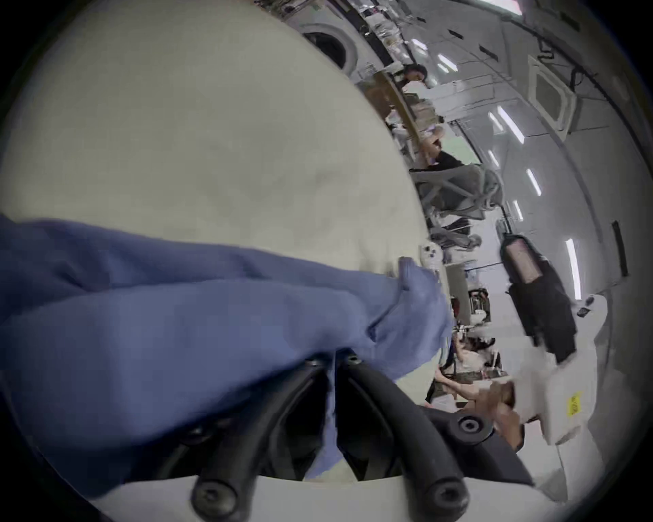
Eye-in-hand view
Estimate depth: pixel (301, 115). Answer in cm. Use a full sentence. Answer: Seen from the camera, pixel (301, 115) lies at a depth of 15.6 cm.
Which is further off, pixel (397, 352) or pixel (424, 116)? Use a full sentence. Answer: Of pixel (397, 352) and pixel (424, 116), the more remote from the camera is pixel (424, 116).
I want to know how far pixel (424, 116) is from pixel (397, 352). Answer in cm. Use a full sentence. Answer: The actual distance between pixel (424, 116) and pixel (397, 352) is close to 166.9 cm.
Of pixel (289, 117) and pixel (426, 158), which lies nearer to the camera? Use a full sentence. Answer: Of pixel (289, 117) and pixel (426, 158), the lower depth value goes to pixel (289, 117).
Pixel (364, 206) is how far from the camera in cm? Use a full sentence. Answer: Looking through the camera, pixel (364, 206) is about 22.3 cm away.
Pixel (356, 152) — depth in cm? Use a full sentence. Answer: The distance from the camera to pixel (356, 152) comes out to 25.5 cm.
